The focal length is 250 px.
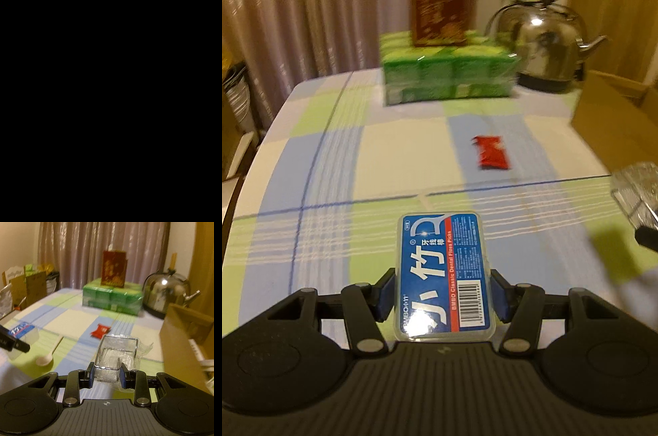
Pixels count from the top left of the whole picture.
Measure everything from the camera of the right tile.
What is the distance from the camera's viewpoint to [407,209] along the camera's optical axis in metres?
0.302

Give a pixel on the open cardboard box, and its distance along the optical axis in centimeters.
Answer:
[643,117], 24.7 centimeters

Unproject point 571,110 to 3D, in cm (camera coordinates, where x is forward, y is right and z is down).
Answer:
(47.3, 29.7, -24.3)

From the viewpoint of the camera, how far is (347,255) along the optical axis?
0.262 meters

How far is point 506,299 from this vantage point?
4.13 inches

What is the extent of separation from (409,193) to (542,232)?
17.3 centimetres

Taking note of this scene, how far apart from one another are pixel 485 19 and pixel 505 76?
94.2 cm

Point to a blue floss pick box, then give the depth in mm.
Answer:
(444,273), 134 mm

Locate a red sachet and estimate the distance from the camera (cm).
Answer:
[492,152], 34.4 cm

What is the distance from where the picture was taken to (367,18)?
3.300 feet

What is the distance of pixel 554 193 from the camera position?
325 mm

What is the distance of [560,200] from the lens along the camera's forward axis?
31.7 centimetres

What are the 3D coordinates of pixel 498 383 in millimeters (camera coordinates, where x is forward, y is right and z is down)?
(47, 13, 38)

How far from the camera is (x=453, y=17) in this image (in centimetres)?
36.1

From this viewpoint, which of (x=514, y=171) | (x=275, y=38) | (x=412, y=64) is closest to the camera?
(x=514, y=171)

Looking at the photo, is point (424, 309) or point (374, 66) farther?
point (374, 66)

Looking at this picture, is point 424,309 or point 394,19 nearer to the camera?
point 424,309

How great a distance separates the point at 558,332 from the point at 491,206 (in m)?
0.170

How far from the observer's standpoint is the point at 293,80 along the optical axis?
3.622 feet

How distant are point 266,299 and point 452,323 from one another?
0.229 metres

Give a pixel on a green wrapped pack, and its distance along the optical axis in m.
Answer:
(448, 72), 0.408 m
